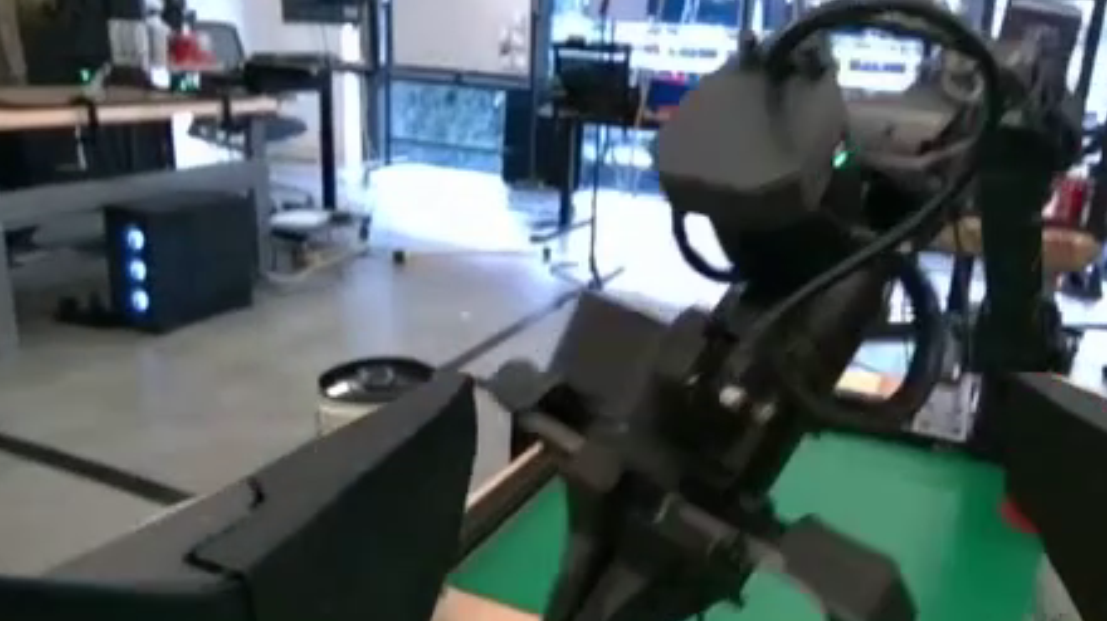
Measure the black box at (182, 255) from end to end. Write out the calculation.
True span ≈ 44.6 cm
Endpoints: (177, 194), (188, 322)
Span in the image = √((188 - 177)² + (322 - 194)²) = 128 px
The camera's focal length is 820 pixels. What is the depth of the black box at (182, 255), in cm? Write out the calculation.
Distance = focal length · true span / span in the image = 820 · 44.6 / 128 = 285.7 cm
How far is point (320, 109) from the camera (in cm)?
335.2
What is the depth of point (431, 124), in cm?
422.5
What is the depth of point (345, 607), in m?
0.073
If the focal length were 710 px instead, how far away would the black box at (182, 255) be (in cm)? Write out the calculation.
Distance = focal length · true span / span in the image = 710 · 44.6 / 128 = 247.4 cm
